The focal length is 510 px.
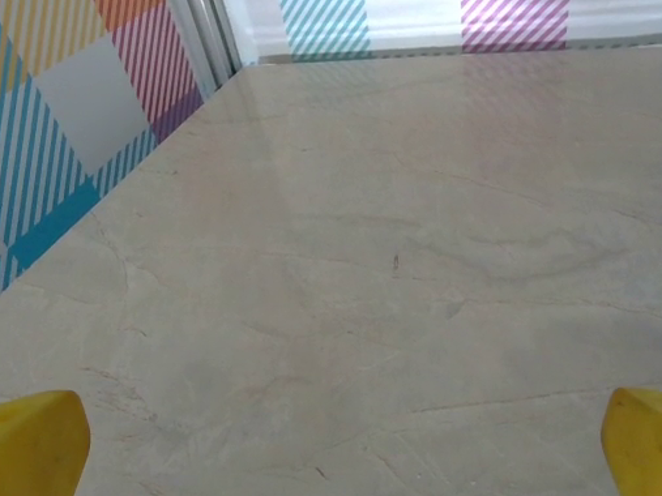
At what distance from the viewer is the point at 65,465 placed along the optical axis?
0.299ft

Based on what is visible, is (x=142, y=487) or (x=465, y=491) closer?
(x=465, y=491)

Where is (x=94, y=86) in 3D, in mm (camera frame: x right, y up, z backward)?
(-193, 132, -415)

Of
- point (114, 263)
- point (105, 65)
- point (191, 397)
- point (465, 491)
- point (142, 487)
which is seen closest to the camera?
point (465, 491)

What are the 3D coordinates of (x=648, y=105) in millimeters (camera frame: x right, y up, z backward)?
(203, 91, -318)

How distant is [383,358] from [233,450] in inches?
2.68

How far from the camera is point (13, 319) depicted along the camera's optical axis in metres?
0.277

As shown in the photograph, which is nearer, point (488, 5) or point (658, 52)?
point (658, 52)

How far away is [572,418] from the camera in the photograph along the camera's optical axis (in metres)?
0.178

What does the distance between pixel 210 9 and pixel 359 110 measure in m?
0.226

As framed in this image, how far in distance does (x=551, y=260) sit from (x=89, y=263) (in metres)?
0.254

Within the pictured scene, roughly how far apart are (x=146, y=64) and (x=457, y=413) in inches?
16.58

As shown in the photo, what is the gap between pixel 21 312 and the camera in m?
0.281

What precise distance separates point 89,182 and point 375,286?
0.953 feet

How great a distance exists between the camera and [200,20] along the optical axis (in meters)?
0.506

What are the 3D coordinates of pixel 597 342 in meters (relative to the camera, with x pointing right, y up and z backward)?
(0.104, -0.037, -0.198)

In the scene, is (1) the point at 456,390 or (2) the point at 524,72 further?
(2) the point at 524,72

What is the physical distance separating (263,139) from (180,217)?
9.7cm

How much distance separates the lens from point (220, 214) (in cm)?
31.6

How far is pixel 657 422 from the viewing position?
0.260ft

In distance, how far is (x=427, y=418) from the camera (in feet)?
0.620

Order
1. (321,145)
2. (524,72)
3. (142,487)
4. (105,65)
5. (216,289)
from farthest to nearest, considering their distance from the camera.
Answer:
(105,65) → (524,72) → (321,145) → (216,289) → (142,487)

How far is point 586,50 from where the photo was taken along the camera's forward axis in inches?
15.49
